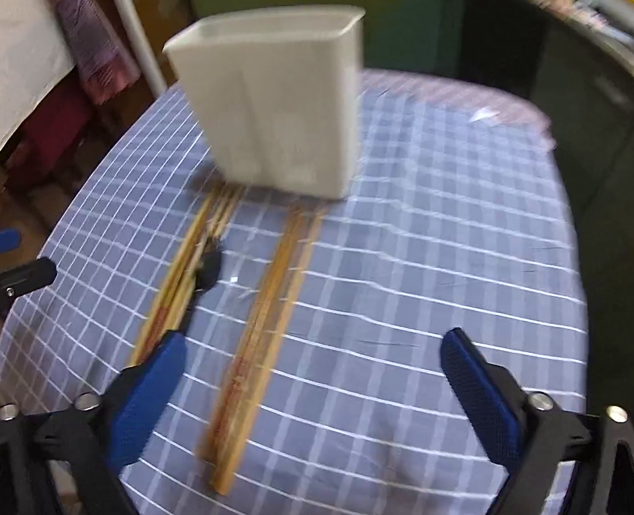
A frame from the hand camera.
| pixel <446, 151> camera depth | 318 millimeters |
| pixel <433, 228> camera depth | 270 millimeters |
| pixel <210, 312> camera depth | 251 millimeters |
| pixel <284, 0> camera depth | 1199 millimeters |
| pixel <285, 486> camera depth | 177 millimeters |
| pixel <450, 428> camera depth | 186 millimeters |
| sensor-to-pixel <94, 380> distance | 225 millimeters |
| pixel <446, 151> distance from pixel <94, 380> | 422 millimeters |
